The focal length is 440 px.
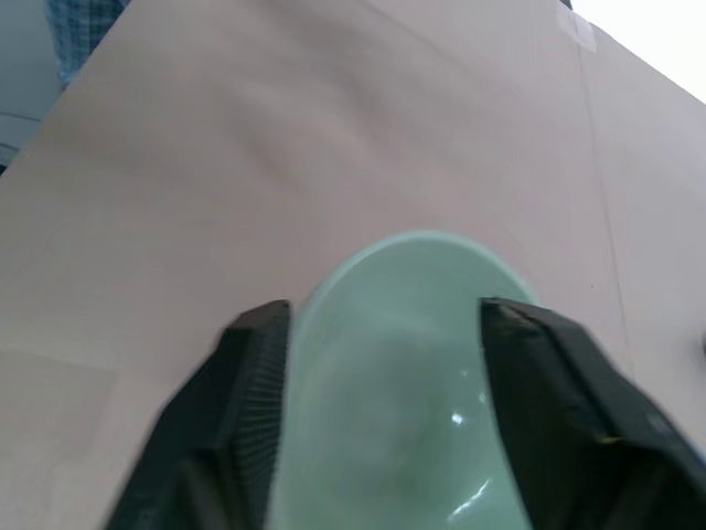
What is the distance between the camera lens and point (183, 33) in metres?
0.242

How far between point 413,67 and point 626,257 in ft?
0.786

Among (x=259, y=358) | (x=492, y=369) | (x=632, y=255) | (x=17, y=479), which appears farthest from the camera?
(x=632, y=255)

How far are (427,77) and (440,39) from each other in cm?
6.0

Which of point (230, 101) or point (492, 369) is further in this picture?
point (230, 101)

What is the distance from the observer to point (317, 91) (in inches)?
10.61

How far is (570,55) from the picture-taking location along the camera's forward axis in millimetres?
490

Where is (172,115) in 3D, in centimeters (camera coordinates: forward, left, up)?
(21.9, 8.8, 7.6)

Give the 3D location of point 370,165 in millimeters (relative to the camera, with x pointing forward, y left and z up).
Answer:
(264, -14, 60)

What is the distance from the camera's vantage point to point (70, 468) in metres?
0.150

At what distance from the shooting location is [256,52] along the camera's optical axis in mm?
260

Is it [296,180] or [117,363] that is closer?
[117,363]

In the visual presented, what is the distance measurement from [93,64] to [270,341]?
0.209m

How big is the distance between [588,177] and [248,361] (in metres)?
0.411

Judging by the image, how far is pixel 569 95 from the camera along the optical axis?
17.53 inches

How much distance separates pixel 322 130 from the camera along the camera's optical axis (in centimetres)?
25.8

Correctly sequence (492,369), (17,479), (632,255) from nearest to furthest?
(492,369) < (17,479) < (632,255)

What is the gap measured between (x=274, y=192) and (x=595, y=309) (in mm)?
250

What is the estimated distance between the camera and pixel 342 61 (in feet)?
0.957

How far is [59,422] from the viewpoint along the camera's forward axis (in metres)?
0.153

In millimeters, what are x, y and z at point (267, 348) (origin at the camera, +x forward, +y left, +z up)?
(77, 14, -15)

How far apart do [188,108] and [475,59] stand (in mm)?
268

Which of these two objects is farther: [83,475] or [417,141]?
[417,141]
